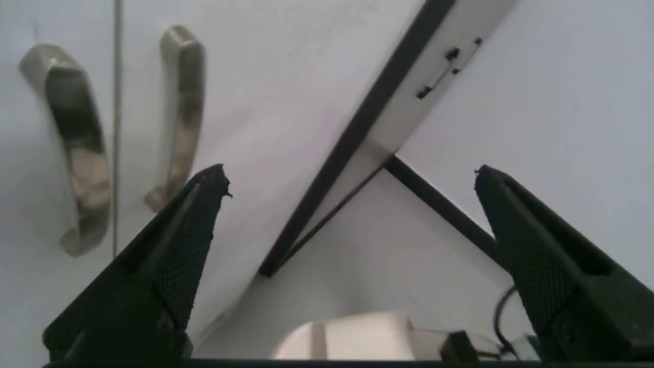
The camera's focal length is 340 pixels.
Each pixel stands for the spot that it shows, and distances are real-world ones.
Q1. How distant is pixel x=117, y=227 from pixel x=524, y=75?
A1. about 41.4 inches

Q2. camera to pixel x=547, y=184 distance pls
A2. about 41.2 inches

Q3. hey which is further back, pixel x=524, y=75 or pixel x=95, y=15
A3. pixel x=524, y=75

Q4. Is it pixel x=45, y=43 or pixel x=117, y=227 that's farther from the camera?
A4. pixel x=117, y=227

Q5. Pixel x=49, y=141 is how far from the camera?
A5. about 5.1 inches

